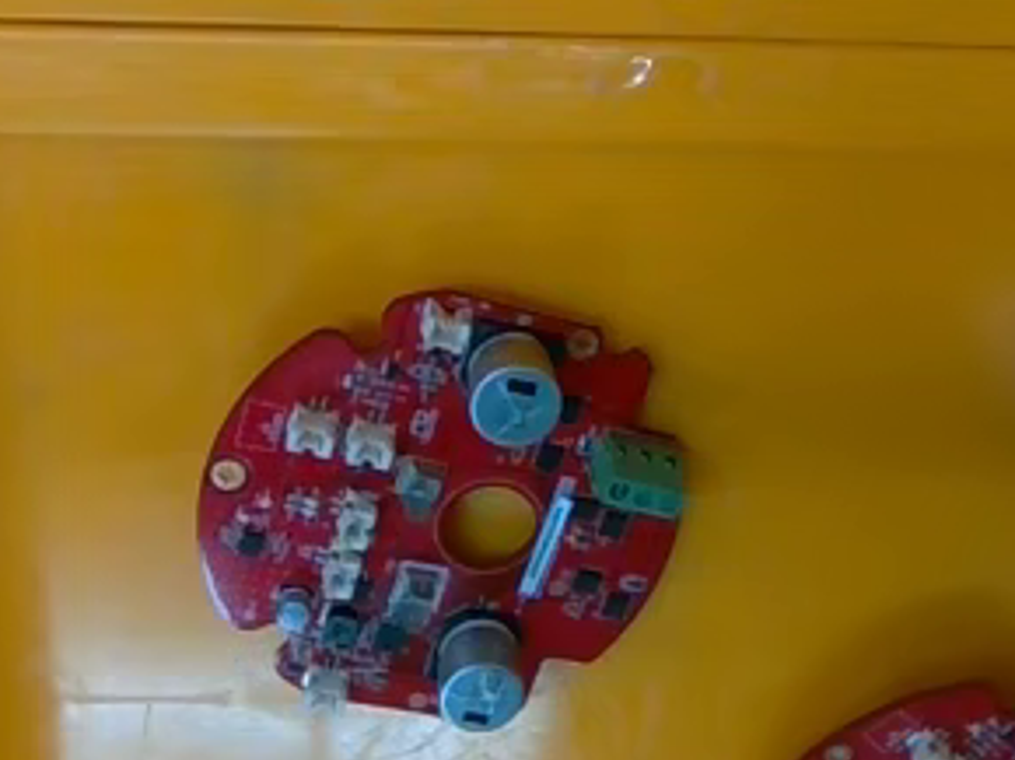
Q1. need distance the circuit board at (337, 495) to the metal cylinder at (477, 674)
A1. As the crow flies, the circuit board at (337, 495) to the metal cylinder at (477, 674) is 4 centimetres.

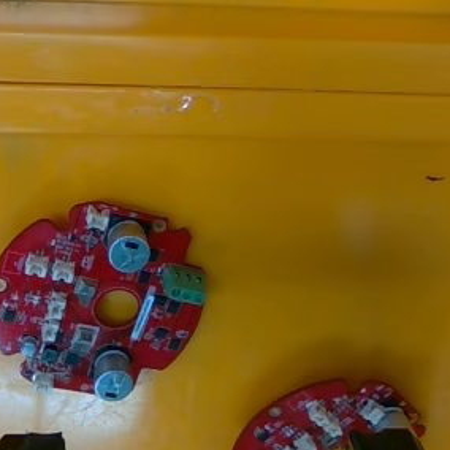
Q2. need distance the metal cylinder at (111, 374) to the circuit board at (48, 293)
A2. As the crow flies, the metal cylinder at (111, 374) to the circuit board at (48, 293) is 4 centimetres.

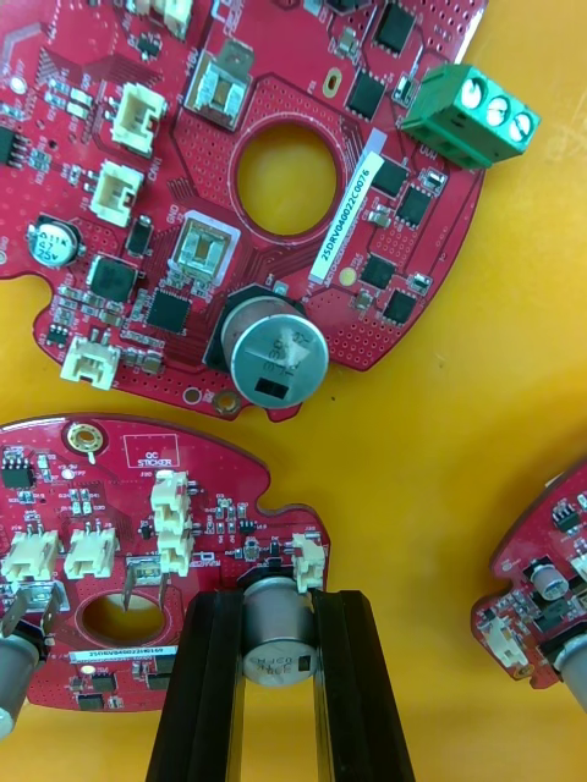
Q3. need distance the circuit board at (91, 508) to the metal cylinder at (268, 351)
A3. As the crow flies, the circuit board at (91, 508) to the metal cylinder at (268, 351) is 5 centimetres.

